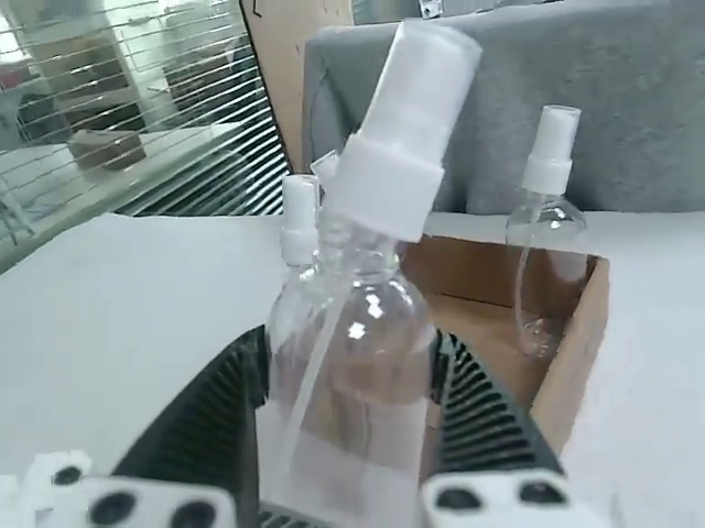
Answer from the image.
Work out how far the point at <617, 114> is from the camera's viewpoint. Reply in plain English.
The distance between the camera and the point at <617, 114> comes out to 396 millimetres.
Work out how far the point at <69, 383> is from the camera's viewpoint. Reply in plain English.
The distance between the camera and the point at <69, 383> comes out to 395 millimetres.
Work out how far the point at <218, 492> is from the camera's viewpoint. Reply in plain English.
The distance between the camera and the point at <218, 492> comes out to 74 millimetres.
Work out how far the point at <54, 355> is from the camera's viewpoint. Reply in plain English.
The distance between the camera and the point at <54, 355> comes out to 433 millimetres.
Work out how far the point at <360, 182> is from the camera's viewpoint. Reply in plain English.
The distance between the camera and the point at <360, 182> comes out to 93 millimetres.
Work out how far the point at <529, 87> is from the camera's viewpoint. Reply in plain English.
The distance between the camera and the point at <529, 87> comes out to 411 millimetres.
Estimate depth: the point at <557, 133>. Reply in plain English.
The distance between the camera and the point at <557, 133> comes out to 247 millimetres.
